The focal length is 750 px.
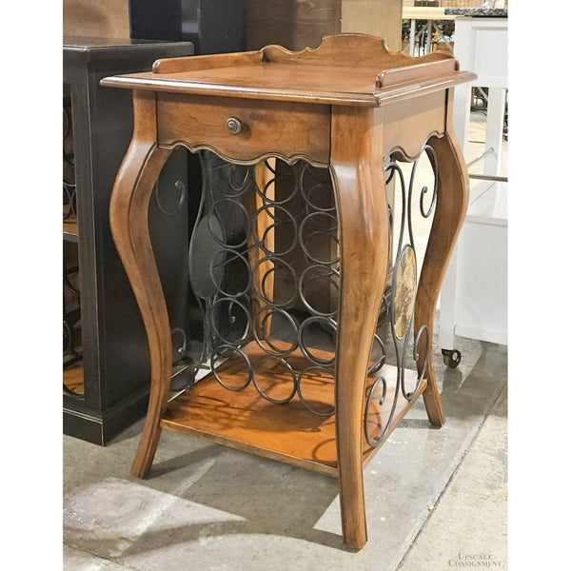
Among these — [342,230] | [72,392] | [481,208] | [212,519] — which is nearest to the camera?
[342,230]

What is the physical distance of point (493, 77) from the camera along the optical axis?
205cm

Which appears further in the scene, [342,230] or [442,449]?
[442,449]

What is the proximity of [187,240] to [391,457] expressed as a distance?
829mm

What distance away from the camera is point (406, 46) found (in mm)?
6887

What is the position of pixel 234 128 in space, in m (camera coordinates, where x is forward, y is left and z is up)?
(1.41, 0.10, 0.30)

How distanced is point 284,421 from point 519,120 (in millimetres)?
900

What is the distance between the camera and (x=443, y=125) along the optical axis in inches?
67.0

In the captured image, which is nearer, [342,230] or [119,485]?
[342,230]

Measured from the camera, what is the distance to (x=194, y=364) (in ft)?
7.39

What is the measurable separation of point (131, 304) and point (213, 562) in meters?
0.74

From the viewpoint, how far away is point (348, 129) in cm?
131

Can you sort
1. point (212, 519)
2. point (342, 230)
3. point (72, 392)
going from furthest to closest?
point (72, 392), point (212, 519), point (342, 230)

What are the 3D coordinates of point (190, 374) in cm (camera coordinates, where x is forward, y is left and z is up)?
(220, 28, -26)

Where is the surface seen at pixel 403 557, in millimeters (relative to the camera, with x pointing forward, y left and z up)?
(1527, -241, -557)

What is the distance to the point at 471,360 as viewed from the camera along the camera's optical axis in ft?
7.90

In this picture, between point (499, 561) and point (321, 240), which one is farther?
point (321, 240)

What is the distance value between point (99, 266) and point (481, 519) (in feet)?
3.49

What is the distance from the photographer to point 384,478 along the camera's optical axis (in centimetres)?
180

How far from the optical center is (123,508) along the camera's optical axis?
168cm

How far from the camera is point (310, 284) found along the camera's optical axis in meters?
2.35

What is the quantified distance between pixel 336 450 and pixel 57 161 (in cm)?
104

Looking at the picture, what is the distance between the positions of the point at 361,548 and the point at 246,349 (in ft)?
2.49
